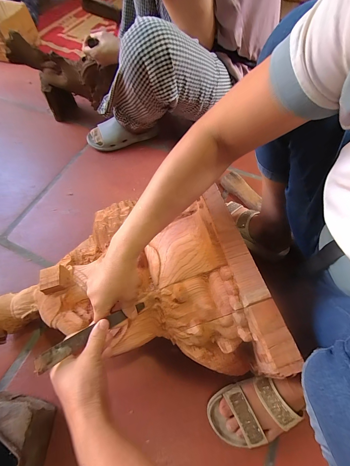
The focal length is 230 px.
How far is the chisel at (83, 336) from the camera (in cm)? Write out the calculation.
Endpoints: (34, 367), (144, 305)
Real span ≈ 18.3 cm
Apparent span = √((144 - 34)² + (367 - 305)²) = 126 px
Depth = focal length · real span / apparent span = 230 · 18.3 / 126 = 33.4 cm
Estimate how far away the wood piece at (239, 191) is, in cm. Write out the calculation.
Endpoints: (222, 175), (260, 208)
Real span ≈ 14.5 cm
Apparent span = √((260 - 222)² + (208 - 175)²) = 50 px
Depth = focal length · real span / apparent span = 230 · 14.5 / 50 = 66.7 cm
